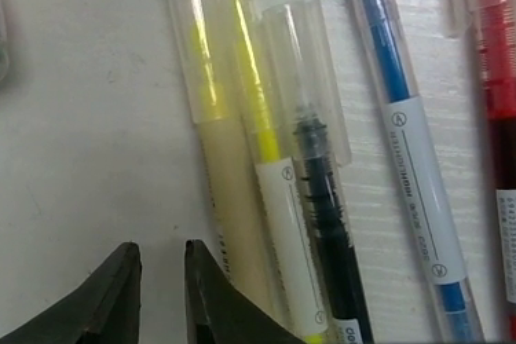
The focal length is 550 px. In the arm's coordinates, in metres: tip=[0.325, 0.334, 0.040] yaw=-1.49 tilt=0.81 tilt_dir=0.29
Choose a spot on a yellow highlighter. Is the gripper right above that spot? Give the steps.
Yellow highlighter: at (271, 152)
Going straight down, the gripper lands at: (170, 246)
Error right in the picture ≈ 0.029 m
Error up in the picture ≈ 0.028 m
Picture right, in the arm's axes = (cos(yaw), sin(yaw)) = (cos(-1.49), sin(-1.49)) = (0.081, -0.997)
Picture up, in the arm's axes = (-sin(yaw), cos(yaw)) = (0.997, 0.081)
Move = error right · picture right + error up · picture up = 0.029 · (0.081, -0.997) + 0.028 · (0.997, 0.081) = (0.030, -0.027) m
Target = tip + move = (0.325, 0.334) + (0.030, -0.027) = (0.355, 0.307) m
Distance to move = √(0.030² + (-0.027)²) = 0.040 m
Lined up (within 0.02 m)? 0.040 ≥ 0.02, so no
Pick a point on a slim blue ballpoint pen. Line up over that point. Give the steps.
Slim blue ballpoint pen: at (421, 186)
Going straight down, the gripper lands at: (170, 246)
Error right in the picture ≈ 0.068 m
Error up in the picture ≈ 0.019 m
Picture right, in the arm's axes = (cos(yaw), sin(yaw)) = (cos(-1.49), sin(-1.49)) = (0.081, -0.997)
Picture up, in the arm's axes = (-sin(yaw), cos(yaw)) = (0.997, 0.081)
Move = error right · picture right + error up · picture up = 0.068 · (0.081, -0.997) + 0.019 · (0.997, 0.081) = (0.024, -0.066) m
Target = tip + move = (0.325, 0.334) + (0.024, -0.066) = (0.349, 0.268) m
Distance to move = √(0.024² + (-0.066)²) = 0.070 m
Lined up before moving (within 0.02 m)? 0.070 ≥ 0.02, so no
